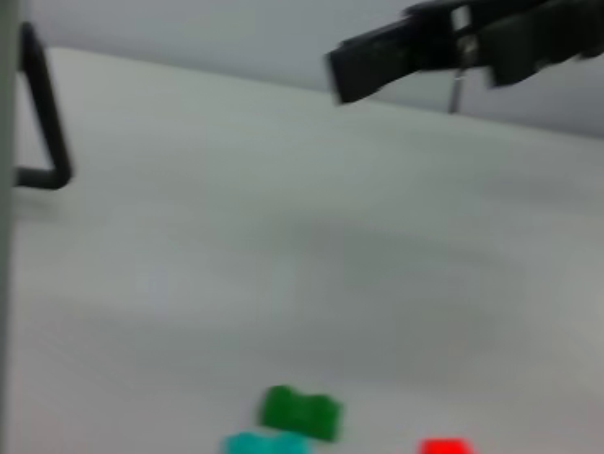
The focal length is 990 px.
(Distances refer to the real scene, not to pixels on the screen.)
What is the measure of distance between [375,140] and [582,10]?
0.432 meters

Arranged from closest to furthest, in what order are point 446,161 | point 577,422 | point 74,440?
1. point 74,440
2. point 577,422
3. point 446,161

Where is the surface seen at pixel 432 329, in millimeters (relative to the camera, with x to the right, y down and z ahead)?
(63, 50, 494)

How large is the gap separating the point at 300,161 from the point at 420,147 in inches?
4.29

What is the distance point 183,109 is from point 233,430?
412mm

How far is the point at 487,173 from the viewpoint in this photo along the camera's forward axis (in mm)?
711

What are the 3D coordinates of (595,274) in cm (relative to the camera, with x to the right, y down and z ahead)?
(16.5, 2.6, 57.9)

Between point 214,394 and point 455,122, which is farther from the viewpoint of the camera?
point 455,122

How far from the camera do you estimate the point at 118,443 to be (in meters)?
0.379

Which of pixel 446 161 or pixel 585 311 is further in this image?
pixel 446 161

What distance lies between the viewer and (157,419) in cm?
39.6

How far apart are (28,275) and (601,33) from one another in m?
0.298

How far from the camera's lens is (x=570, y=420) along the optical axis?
0.436m

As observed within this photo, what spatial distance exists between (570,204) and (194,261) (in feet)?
0.916

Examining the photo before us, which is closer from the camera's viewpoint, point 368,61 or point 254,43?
point 368,61

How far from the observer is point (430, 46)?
34.6 centimetres

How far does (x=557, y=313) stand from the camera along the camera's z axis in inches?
20.76

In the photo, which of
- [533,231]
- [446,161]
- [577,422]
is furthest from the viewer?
[446,161]

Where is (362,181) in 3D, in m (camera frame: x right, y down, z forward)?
(0.040, -0.031, 0.668)

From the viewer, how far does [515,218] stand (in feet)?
2.098

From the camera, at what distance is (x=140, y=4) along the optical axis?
882mm

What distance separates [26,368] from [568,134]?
0.549 meters

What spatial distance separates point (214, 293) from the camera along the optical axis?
0.498m
